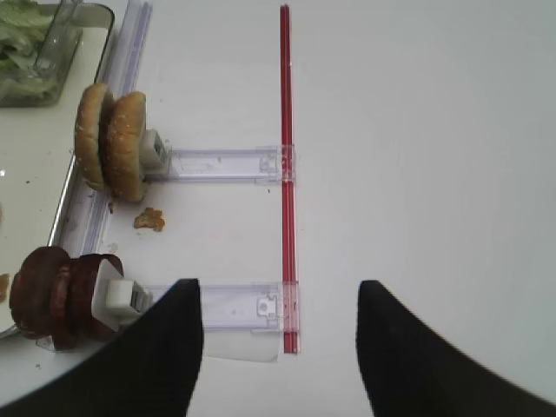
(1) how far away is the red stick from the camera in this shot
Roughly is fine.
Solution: It's about 14 inches away.
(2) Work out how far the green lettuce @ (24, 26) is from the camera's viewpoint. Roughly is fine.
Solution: 17 inches or so.
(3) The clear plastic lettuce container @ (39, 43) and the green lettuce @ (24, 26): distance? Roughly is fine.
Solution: 1 inch
